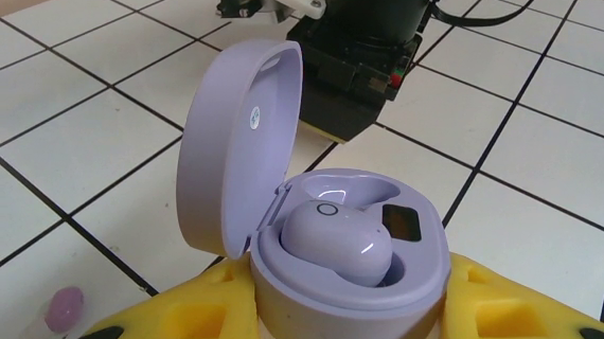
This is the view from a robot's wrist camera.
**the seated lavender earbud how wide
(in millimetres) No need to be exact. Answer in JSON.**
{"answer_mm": 12}

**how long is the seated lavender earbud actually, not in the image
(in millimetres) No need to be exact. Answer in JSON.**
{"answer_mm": 20}

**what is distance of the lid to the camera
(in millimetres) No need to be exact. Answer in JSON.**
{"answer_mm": 73}

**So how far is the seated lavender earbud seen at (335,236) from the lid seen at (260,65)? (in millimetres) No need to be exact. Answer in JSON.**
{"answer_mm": 33}

